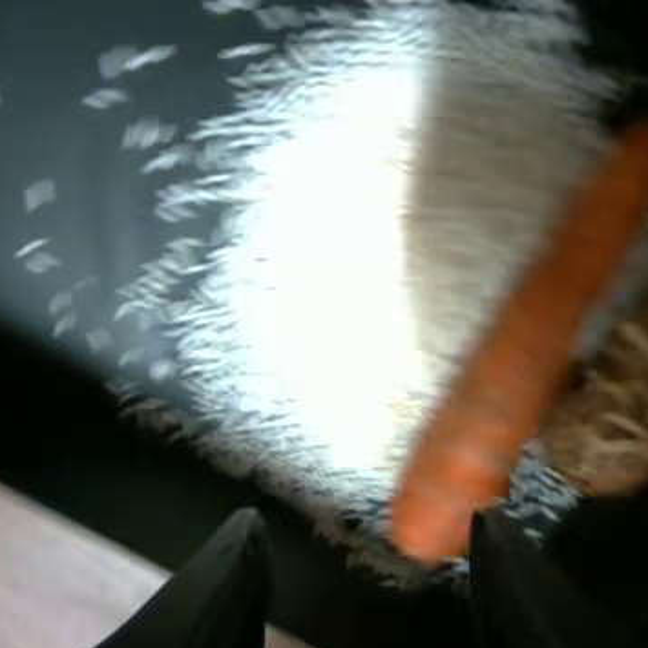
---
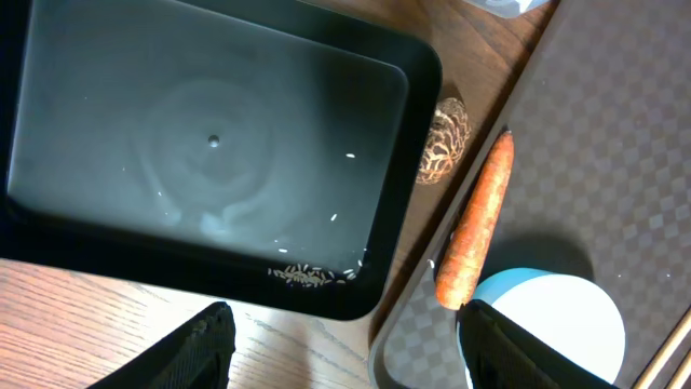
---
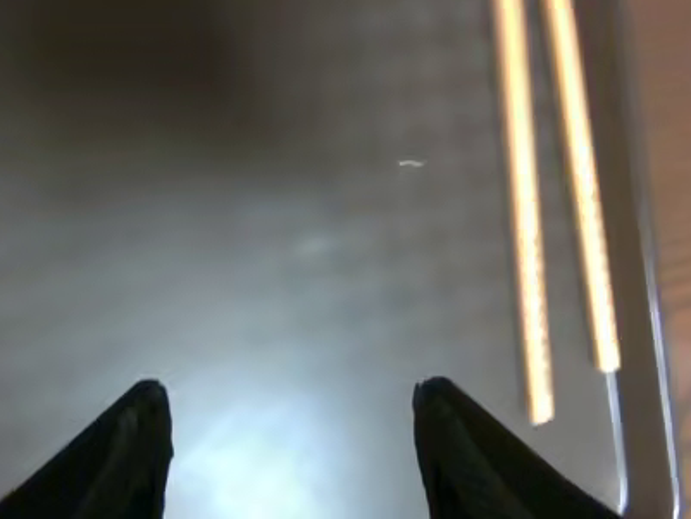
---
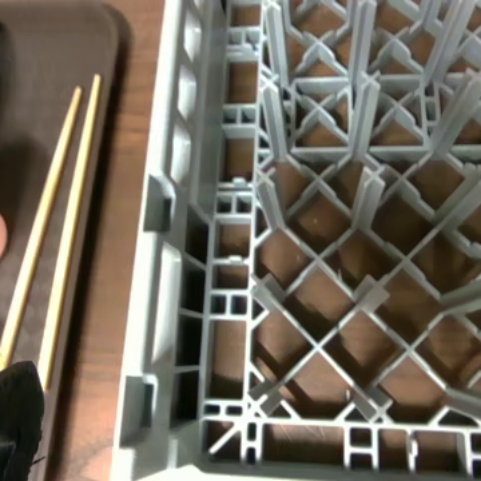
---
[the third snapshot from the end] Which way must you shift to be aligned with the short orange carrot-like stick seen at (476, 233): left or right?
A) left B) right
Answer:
B
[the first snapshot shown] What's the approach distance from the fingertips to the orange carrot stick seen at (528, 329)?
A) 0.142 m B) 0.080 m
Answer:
B
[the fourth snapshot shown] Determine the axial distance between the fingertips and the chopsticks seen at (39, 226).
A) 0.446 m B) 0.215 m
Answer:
B
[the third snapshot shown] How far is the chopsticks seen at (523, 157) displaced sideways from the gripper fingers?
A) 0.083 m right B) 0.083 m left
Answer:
A
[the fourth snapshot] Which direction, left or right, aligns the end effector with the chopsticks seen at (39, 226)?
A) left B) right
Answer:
A
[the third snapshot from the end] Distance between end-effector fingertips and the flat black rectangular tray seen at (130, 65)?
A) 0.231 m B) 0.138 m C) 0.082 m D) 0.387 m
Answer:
A
